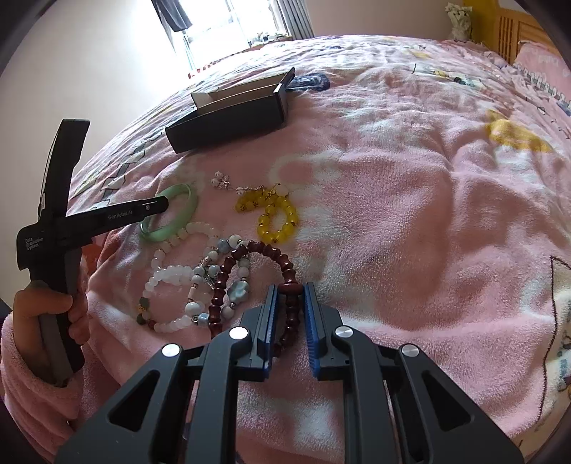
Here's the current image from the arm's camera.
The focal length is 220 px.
[request] which is deeper the spot at (x=227, y=57) or the spot at (x=240, y=338)
[reply] Out of the spot at (x=227, y=57) and the spot at (x=240, y=338), the one further from the camera is the spot at (x=227, y=57).
[request] Depth reading at the spot at (x=291, y=343)?
[reply] The z-distance from the camera to the spot at (x=291, y=343) is 4.0 inches.
[request] Looking at this photo, what's the depth of the spot at (x=212, y=58)?
[reply] The distance from the camera to the spot at (x=212, y=58) is 72.8 inches.
[request] which one is more distant the spot at (x=321, y=66) or the spot at (x=174, y=74)
[reply] When the spot at (x=321, y=66) and the spot at (x=174, y=74) are compared by camera distance, the farther is the spot at (x=174, y=74).
[request] How far is it from the spot at (x=251, y=188) over to the spot at (x=240, y=338)?
[reply] distance from the spot at (x=251, y=188) to the spot at (x=240, y=338) is roughly 5.4 inches
